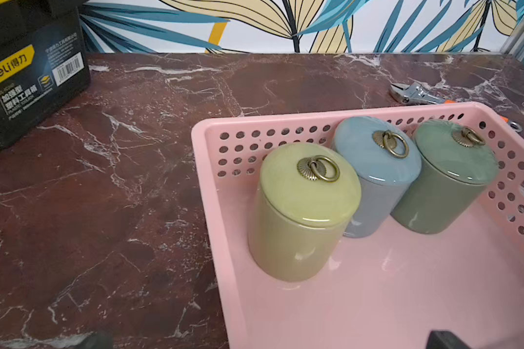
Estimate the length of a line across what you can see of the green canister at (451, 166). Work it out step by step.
True size ≈ 10.6 cm
Edges: (432, 233), (463, 126)
Apparent size = √((463 - 432)² + (233 - 126)²) = 111 px
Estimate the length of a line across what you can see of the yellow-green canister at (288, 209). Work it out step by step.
True size ≈ 7.0 cm
Edges: (254, 203), (348, 222)
Apparent size = √((348 - 254)² + (222 - 203)²) = 96 px
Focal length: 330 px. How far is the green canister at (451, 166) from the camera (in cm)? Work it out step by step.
Distance from the camera = focal length × true size / apparent size = 330 × 10.6 / 111 = 31.5 cm
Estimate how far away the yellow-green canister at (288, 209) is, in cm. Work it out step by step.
Distance from the camera = focal length × true size / apparent size = 330 × 7.0 / 96 = 24.1 cm
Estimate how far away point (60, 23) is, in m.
0.334
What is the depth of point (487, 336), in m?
0.285
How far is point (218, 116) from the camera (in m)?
0.419
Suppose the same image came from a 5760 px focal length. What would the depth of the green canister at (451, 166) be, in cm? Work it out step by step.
Distance from the camera = focal length × true size / apparent size = 5760 × 10.6 / 111 = 550.1 cm
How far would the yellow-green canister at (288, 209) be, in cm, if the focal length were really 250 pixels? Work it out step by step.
Distance from the camera = focal length × true size / apparent size = 250 × 7.0 / 96 = 18.2 cm
